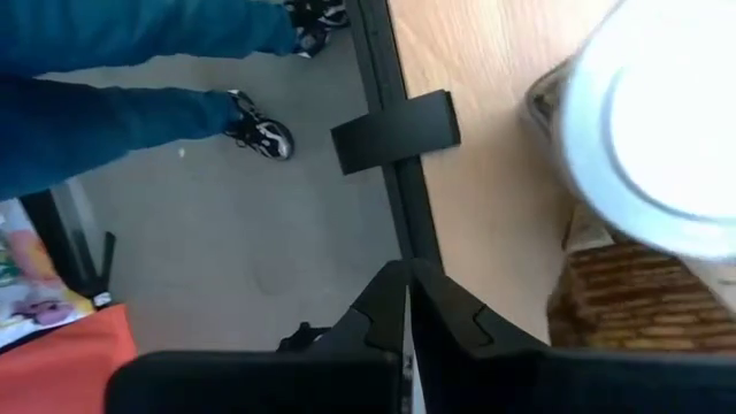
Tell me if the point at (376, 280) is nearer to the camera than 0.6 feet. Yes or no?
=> Yes
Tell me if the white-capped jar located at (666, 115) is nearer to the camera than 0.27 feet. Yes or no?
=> Yes
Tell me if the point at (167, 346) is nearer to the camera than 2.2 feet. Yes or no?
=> No
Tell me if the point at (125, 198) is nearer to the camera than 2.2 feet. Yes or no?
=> No
